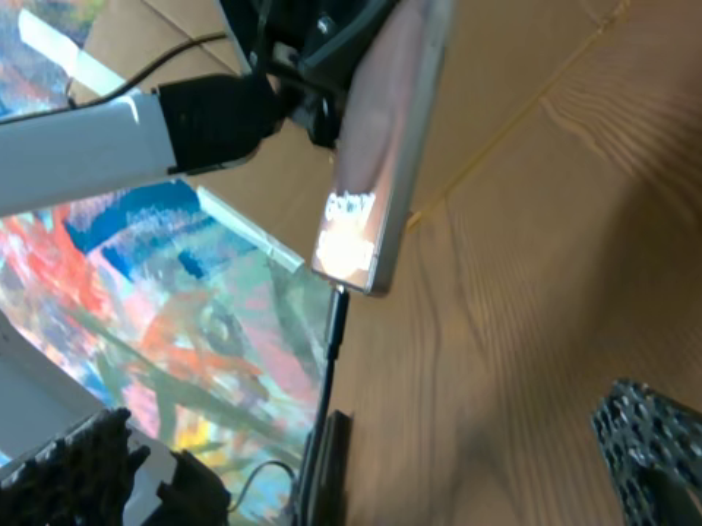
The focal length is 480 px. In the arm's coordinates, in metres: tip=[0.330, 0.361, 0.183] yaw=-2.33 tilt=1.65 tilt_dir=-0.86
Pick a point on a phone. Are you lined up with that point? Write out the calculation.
Phone: pixel (391, 95)
Where the gripper would land if lowered straight down: below the picture
Error right in the picture ≈ 0.062 m
Error up in the picture ≈ 0.104 m
Picture right, in the arm's axes = (cos(yaw), sin(yaw)) = (cos(-2.33), sin(-2.33)) = (-0.688, -0.725)
Picture up, in the arm's axes = (-sin(yaw), cos(yaw)) = (0.725, -0.688)
Move = error right * picture right + error up * picture up = 0.062 * (-0.688, -0.725) + 0.104 * (0.725, -0.688) = (0.033, -0.117) m
New position = tip + move = (0.330, 0.361) + (0.033, -0.117) = (0.363, 0.244) m
Distance to move = sqrt(0.033^2 + (-0.117)^2) = 0.122 m
Lined up (within 0.02 m)? 0.122 >= 0.02, so no
